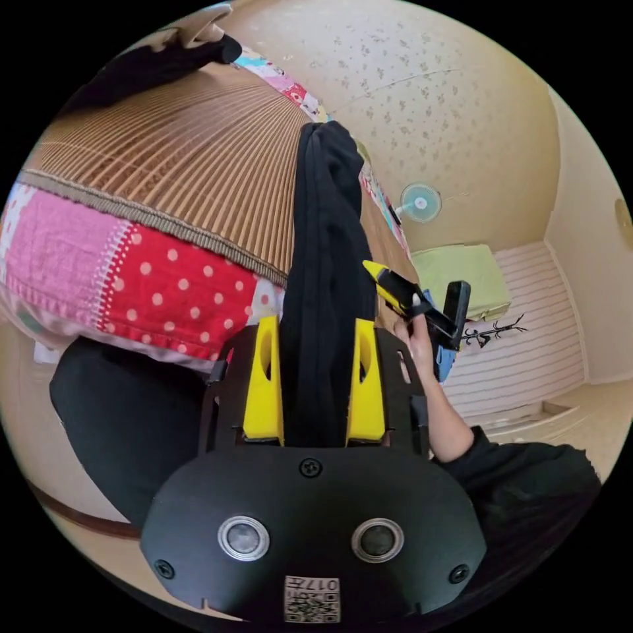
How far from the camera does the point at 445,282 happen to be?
2.19 meters

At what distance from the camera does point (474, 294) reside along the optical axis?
1971 millimetres

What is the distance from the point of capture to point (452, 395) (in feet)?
7.30

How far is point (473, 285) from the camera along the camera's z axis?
6.548 ft

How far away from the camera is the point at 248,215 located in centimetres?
20.0

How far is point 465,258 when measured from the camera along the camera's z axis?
83.09 inches

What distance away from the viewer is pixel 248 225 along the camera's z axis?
0.20m

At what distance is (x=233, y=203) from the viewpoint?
182 mm

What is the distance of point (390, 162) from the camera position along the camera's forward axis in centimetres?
131.8
